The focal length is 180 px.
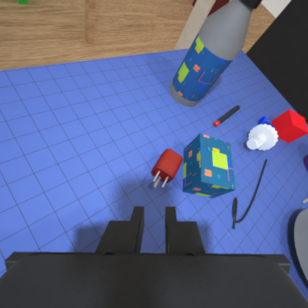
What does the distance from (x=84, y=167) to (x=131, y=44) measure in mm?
1605

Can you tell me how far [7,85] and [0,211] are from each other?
0.152 meters

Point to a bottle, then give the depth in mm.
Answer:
(212, 51), 235 mm

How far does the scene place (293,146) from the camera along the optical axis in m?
0.390

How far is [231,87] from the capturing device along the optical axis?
1.333 ft

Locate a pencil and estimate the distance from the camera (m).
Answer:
[225,116], 0.337 m

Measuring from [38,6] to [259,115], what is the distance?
1706 millimetres

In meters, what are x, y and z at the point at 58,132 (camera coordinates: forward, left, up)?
(0.224, 0.115, 0.025)

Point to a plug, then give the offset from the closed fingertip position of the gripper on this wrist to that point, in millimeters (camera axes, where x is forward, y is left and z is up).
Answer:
(166, 167), offset (88, -15, 27)

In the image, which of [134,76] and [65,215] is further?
[134,76]

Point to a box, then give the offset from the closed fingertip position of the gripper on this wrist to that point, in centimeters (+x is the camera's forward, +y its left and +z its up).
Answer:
(208, 167), offset (8.7, -6.6, 2.7)

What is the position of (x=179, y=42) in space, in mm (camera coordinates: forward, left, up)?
(1562, -232, 977)

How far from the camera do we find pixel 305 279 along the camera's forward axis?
25.0cm

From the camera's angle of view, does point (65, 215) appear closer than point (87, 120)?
Yes

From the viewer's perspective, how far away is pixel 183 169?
262 mm

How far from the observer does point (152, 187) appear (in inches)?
9.22

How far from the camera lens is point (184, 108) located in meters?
0.320

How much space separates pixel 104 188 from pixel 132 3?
2.211m

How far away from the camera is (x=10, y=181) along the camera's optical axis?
187 mm

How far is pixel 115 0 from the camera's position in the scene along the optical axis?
5.611ft

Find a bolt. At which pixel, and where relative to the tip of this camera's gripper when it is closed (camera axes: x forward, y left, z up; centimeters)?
(262, 137), offset (17.7, -19.2, 7.5)

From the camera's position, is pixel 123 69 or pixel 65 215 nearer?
pixel 65 215
